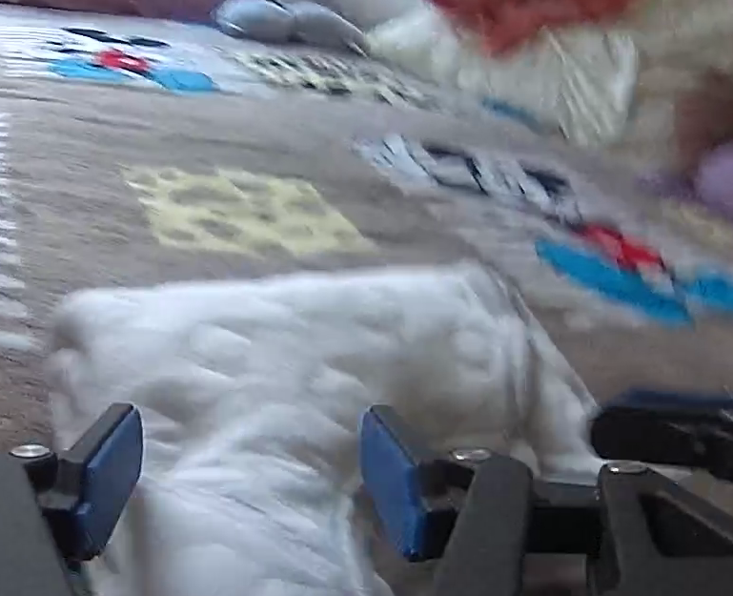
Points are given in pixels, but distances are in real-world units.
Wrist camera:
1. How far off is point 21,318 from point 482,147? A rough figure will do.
Roughly 60 cm in a straight line.
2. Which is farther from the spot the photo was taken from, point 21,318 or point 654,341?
Point 654,341 is deeper.
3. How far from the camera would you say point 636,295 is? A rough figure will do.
Approximately 49 cm.
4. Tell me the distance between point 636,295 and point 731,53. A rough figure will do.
Approximately 67 cm.
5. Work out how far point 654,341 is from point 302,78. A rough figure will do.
Roughly 64 cm in a straight line.
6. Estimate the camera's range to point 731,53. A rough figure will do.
Approximately 93 cm.
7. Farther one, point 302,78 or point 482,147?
Point 302,78 sits farther back.
